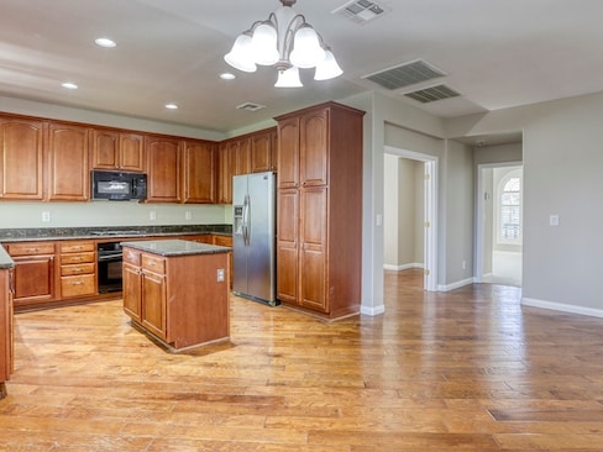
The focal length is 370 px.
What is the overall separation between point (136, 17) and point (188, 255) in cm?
190

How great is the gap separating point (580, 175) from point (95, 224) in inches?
261

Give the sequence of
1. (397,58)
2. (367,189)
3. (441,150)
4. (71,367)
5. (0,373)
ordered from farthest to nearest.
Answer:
1. (441,150)
2. (367,189)
3. (397,58)
4. (71,367)
5. (0,373)

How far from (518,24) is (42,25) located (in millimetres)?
3689

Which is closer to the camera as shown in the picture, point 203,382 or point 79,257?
point 203,382

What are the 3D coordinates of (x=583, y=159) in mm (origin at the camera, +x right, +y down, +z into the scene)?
(3462, -818, 4633)

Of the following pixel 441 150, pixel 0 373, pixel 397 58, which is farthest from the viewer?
pixel 441 150

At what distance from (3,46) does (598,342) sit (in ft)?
20.1

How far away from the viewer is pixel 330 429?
2.16 meters

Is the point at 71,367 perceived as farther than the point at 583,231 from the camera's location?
No

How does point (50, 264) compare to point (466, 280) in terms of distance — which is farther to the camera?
point (466, 280)

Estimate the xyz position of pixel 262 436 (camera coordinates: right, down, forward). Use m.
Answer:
(-0.22, 1.15, 2.09)

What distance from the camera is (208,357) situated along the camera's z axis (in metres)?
3.15

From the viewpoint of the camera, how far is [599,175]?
4525 mm

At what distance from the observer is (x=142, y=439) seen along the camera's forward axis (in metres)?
2.03

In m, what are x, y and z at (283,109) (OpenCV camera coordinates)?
(-0.26, -1.68, 5.30)

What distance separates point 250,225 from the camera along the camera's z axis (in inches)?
199

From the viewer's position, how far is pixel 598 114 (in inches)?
177

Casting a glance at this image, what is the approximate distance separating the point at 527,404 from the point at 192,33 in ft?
11.9

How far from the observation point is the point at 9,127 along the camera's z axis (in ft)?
15.1

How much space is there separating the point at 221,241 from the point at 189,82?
2742mm

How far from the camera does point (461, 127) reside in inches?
222

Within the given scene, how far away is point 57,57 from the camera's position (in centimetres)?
342
